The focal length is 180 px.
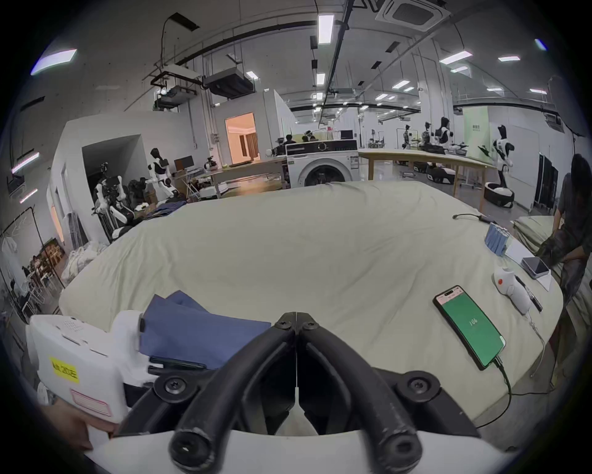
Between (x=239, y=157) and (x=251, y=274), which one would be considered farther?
(x=239, y=157)

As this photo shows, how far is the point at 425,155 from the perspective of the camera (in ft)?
3.700

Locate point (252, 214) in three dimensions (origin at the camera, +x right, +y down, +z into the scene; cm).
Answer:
(-18.0, -9.5, 71.2)

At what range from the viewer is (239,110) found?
4.959 m

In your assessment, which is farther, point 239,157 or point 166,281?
point 239,157

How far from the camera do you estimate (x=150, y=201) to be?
3.614 m

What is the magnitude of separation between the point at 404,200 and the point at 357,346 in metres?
0.658

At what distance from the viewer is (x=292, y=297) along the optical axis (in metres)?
0.301

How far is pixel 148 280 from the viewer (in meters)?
0.373

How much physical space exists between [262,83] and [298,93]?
1.848 meters

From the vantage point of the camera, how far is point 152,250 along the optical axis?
0.530m

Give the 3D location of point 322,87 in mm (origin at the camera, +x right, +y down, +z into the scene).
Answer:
(1149, -6511, 5765)

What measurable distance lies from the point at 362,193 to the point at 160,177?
158.23 inches

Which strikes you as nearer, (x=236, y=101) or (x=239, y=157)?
(x=236, y=101)

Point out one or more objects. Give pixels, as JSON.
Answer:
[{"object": "person", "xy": [570, 223]}, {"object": "shirt", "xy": [198, 333]}]

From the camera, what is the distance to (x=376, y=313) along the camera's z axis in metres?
0.243

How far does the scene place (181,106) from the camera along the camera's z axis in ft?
13.603

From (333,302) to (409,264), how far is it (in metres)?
0.190
